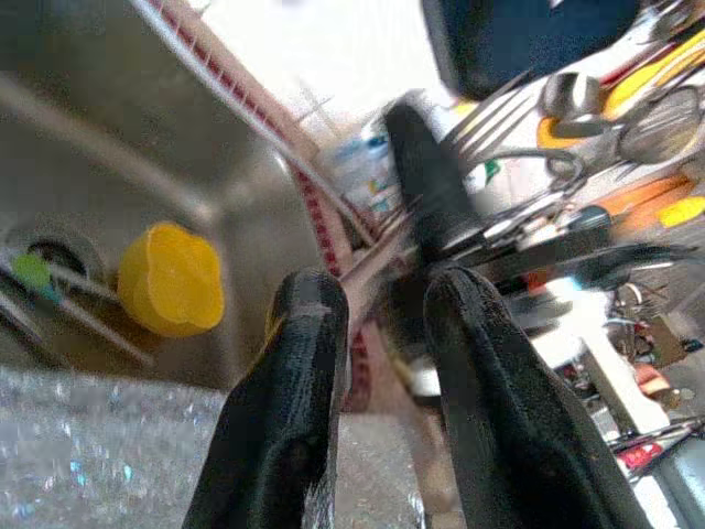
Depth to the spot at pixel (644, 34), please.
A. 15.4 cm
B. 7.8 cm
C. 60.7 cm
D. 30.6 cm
C
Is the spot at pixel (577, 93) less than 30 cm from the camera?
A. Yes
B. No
B
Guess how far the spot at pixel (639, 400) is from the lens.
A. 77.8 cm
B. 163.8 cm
A
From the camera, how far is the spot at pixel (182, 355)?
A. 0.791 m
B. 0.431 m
B
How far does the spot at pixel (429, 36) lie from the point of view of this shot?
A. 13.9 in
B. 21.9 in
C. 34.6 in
B
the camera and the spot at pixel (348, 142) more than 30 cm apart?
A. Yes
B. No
A
